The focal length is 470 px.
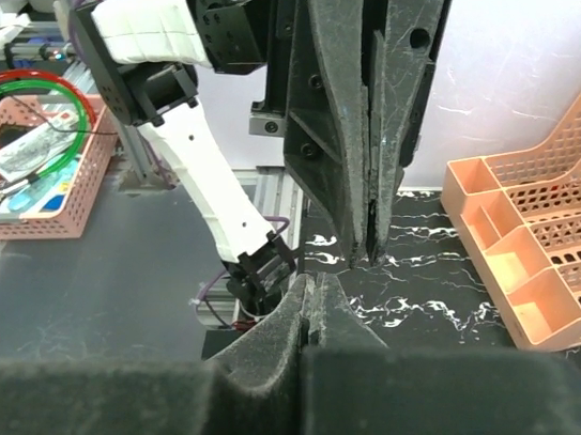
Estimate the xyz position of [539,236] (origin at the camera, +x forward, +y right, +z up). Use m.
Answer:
(0.735, 0.417, -0.032)

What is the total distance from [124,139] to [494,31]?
64.1 centimetres

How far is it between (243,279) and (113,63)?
11.31 inches

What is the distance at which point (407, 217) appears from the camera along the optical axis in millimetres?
808

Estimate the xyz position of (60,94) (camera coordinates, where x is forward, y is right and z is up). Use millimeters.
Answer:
(962, -447, 241)

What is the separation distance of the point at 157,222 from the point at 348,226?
743 millimetres

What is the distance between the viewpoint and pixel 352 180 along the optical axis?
0.150 m

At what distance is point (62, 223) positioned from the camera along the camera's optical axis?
80.2 cm

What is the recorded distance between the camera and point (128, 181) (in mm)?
930

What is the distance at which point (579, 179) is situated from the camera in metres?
0.730

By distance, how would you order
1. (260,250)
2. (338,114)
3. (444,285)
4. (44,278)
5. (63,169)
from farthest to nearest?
(63,169) → (44,278) → (444,285) → (260,250) → (338,114)

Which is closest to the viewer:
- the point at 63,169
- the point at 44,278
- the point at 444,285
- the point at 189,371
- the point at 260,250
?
the point at 189,371

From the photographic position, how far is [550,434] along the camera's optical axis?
2.8 centimetres

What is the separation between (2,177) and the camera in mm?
858

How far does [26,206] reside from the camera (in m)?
0.812

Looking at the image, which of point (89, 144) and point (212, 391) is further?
point (89, 144)

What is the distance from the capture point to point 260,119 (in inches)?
8.26

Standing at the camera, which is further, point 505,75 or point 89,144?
point 89,144

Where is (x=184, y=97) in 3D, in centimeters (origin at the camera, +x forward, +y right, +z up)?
(53.1, -11.5, 13.2)

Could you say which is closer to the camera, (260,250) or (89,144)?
(260,250)

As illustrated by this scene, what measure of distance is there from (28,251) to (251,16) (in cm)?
71.6

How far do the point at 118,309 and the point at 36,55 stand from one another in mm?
800

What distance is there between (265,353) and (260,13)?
0.240 metres
